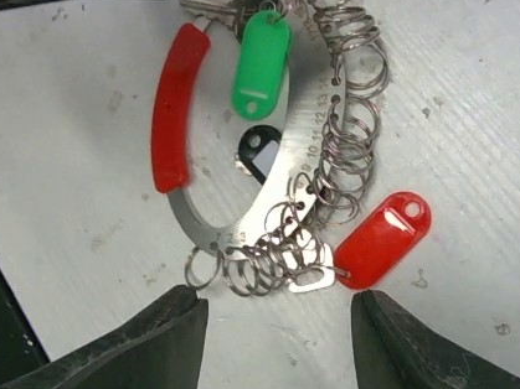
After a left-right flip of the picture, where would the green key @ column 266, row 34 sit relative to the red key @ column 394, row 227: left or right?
Right.
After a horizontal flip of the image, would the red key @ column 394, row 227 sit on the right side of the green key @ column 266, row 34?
No.
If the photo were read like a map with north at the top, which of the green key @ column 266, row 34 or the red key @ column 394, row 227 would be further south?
The red key.
